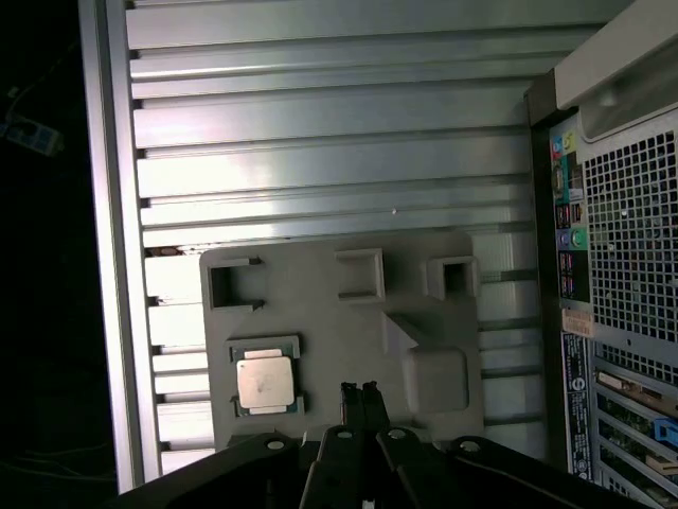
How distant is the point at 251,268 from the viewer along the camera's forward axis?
334mm

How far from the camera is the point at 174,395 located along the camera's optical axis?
1.122 ft

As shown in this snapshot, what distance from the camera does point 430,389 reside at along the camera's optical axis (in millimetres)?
197

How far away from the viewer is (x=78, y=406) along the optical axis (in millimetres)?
1173

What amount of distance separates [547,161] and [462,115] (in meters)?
0.075

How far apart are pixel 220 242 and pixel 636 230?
28.5 cm

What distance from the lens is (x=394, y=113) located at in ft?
1.108

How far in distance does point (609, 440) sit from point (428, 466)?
29.6cm

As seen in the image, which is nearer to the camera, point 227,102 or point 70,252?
point 227,102

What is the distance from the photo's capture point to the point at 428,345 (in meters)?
0.213

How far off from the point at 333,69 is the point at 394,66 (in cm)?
5.0

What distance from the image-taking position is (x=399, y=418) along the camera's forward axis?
336mm

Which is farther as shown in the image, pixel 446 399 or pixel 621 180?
pixel 621 180

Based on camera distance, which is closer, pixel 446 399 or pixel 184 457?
pixel 446 399

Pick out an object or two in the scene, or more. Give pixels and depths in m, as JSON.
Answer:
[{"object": "grey fixture plate", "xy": [319, 350], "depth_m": 0.335}]

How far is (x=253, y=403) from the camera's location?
1.055ft

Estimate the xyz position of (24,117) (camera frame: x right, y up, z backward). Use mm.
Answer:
(-862, 401, -1146)

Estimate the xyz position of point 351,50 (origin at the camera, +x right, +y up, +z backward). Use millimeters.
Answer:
(12, 171, -336)
